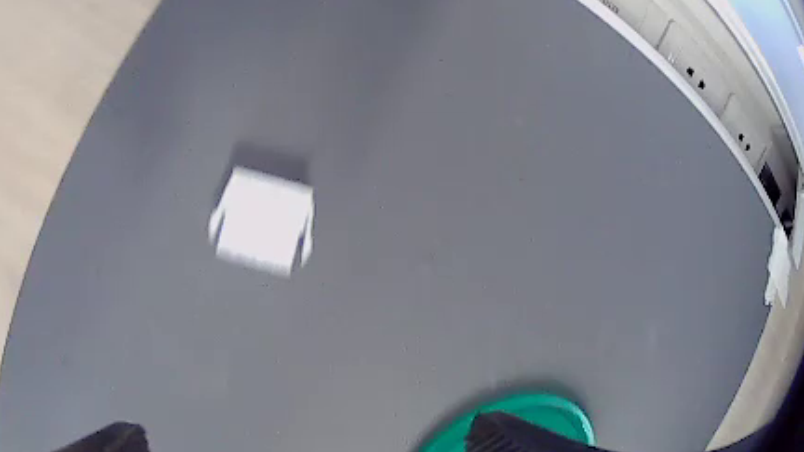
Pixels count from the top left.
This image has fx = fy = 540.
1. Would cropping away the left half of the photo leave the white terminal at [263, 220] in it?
No.
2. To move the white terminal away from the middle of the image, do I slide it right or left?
Left.
